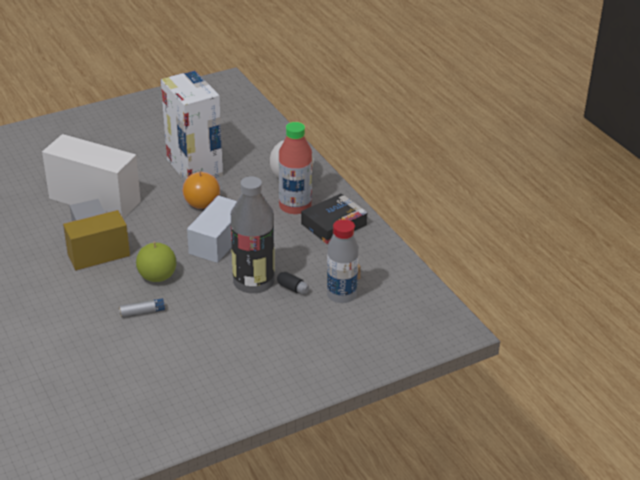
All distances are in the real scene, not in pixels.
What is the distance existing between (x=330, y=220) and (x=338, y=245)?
17.9 centimetres

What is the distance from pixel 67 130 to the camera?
85.27 inches

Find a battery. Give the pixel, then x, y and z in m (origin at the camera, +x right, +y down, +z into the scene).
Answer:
[142, 307], at (-0.260, 0.099, 1.760)

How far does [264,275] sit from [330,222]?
171 millimetres

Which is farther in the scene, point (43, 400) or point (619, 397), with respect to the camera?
point (619, 397)

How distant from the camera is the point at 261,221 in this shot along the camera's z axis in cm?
173.7

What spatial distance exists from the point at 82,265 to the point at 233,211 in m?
0.27

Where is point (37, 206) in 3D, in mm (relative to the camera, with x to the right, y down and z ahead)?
(-466, -55, 1981)

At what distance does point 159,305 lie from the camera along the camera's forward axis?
5.793ft

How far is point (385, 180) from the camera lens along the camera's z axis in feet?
11.12

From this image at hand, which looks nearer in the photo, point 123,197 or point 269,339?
point 269,339

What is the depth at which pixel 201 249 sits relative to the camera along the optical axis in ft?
6.13

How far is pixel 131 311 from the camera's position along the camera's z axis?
175.7cm

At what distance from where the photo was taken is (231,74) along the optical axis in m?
2.33

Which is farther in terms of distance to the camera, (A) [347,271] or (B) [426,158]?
(B) [426,158]

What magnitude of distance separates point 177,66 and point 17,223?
6.608ft

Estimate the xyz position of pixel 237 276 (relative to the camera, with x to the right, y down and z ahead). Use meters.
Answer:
(-0.124, 0.055, 1.804)

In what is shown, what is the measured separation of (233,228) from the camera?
1.75 metres
